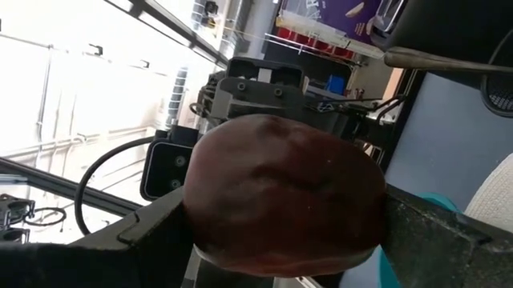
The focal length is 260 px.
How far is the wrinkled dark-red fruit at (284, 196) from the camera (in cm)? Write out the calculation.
True size ≈ 6.7 cm
Endpoints: (185, 192), (383, 200)
Size in the image = √((383 − 185)² + (200 − 192)²) = 198 px
Distance = focal length × true size / size in the image = 260 × 6.7 / 198 = 8.8 cm
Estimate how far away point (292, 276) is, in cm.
8.9
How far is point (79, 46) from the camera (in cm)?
232.7
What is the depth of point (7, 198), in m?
2.126
